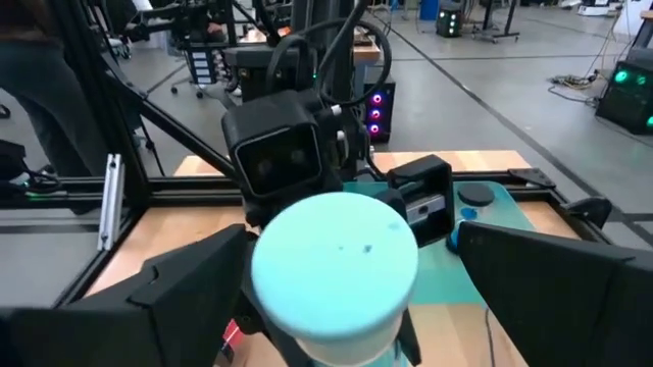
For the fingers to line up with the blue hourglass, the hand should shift 8 millimetres to the left.
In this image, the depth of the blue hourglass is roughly 85 millimetres.
